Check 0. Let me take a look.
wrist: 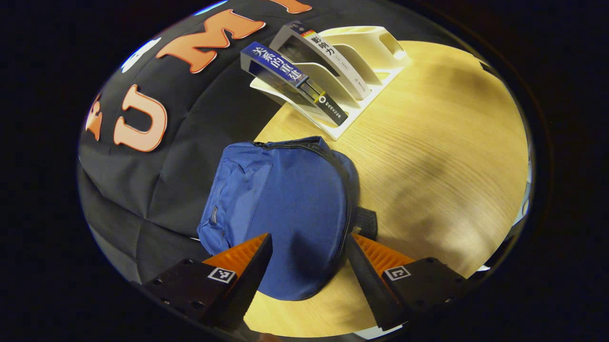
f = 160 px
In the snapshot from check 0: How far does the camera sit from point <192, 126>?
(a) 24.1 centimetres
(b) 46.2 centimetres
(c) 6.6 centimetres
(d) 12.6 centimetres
b
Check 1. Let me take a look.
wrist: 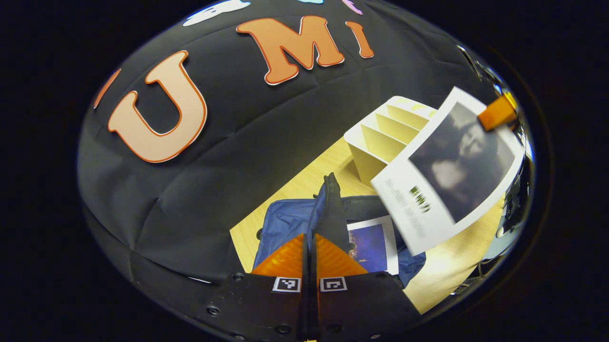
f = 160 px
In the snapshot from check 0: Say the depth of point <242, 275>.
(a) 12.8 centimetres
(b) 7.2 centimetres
b
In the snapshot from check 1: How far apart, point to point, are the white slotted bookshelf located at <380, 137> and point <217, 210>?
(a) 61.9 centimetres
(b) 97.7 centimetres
a
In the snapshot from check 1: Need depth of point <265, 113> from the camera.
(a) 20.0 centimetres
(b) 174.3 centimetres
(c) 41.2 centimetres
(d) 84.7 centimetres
c
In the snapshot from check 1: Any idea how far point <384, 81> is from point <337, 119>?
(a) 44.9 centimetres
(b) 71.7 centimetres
a
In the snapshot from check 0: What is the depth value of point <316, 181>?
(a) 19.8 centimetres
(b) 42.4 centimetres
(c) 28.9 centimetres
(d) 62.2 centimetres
a
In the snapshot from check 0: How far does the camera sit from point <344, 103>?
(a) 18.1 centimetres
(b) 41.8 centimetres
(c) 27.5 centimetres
c
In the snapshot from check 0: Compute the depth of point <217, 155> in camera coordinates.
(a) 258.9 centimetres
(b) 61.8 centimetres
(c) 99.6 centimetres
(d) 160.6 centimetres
b
